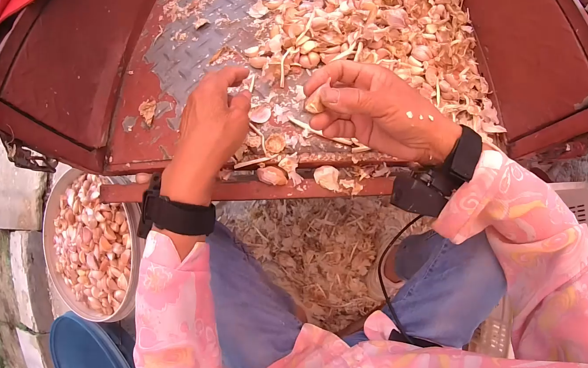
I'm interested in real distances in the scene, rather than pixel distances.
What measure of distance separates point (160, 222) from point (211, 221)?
0.049 meters

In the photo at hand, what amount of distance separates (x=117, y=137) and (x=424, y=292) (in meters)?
0.502

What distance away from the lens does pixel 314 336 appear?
1.295 ft

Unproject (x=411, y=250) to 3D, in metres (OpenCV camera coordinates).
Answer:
(0.228, 0.132, 0.489)

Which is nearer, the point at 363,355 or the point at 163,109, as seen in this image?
the point at 363,355

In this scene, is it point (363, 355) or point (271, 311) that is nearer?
point (363, 355)

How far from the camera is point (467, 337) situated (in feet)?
0.969

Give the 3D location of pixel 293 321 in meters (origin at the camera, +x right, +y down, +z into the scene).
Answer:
(-0.006, 0.223, 0.406)

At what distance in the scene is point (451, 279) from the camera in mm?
299

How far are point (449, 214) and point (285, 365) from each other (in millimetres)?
319

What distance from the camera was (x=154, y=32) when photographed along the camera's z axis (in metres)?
0.389

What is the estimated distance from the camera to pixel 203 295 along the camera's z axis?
241mm

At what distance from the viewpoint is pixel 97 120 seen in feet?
1.020

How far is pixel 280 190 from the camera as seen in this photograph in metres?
0.336

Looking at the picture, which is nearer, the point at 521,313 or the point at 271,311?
the point at 521,313

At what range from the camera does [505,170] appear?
188mm

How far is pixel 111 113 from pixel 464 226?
19.17 inches

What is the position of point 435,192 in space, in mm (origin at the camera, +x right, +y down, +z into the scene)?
(130, 8, 228)

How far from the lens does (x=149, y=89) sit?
363 millimetres

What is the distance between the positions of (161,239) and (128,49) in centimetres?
36.7

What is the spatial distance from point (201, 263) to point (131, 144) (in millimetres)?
227
